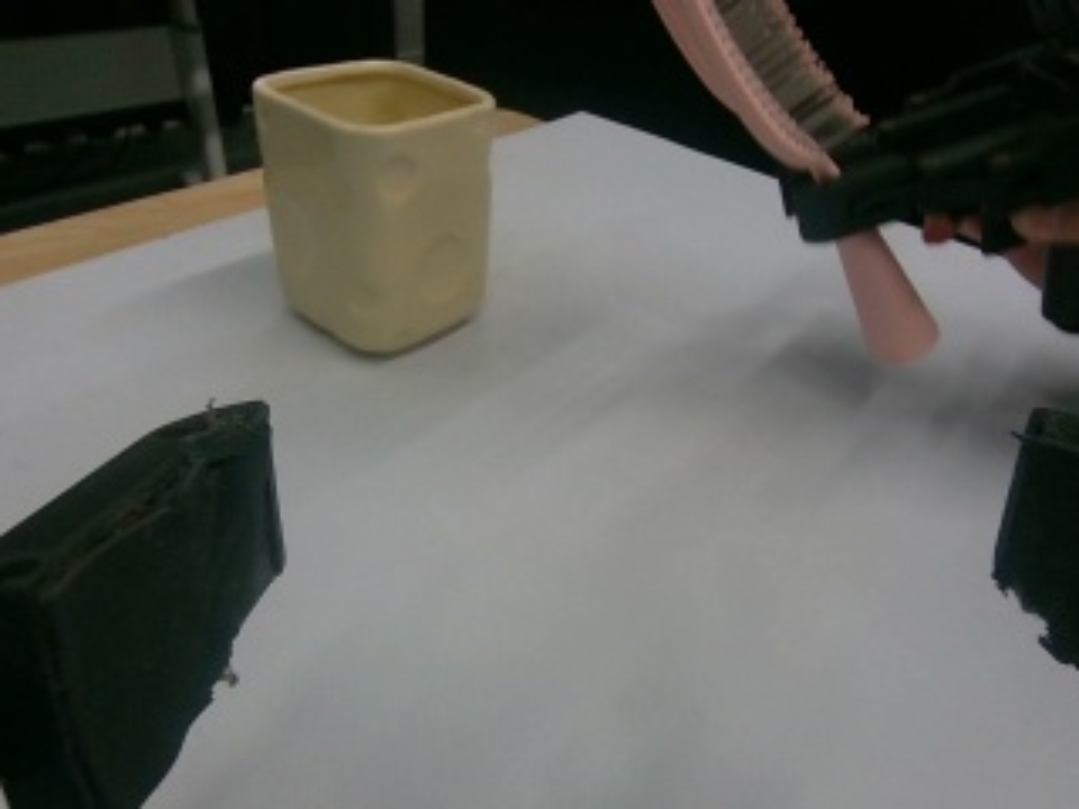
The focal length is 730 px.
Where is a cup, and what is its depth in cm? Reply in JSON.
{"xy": [372, 251], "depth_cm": 30.4}
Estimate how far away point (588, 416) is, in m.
0.332
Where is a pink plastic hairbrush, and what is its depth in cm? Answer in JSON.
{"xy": [746, 48], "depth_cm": 24.6}
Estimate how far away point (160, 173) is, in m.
1.859
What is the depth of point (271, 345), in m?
0.346
